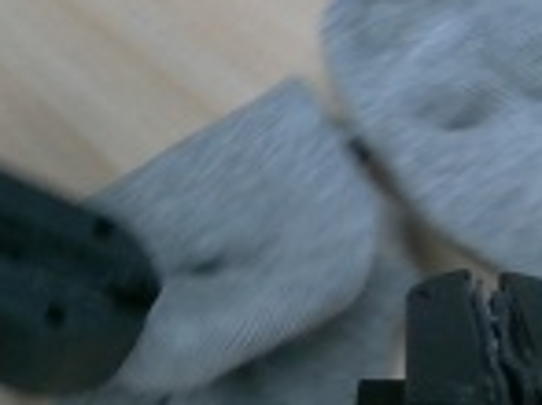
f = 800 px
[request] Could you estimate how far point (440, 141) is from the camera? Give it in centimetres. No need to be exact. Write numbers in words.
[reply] sixteen centimetres
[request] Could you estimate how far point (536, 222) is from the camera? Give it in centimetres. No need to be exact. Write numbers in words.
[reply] fourteen centimetres
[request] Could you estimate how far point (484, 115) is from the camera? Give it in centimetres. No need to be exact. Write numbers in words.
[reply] seventeen centimetres
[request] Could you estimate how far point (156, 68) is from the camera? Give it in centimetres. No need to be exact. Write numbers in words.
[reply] twenty-three centimetres
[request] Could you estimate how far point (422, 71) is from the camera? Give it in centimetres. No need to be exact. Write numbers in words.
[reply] eighteen centimetres
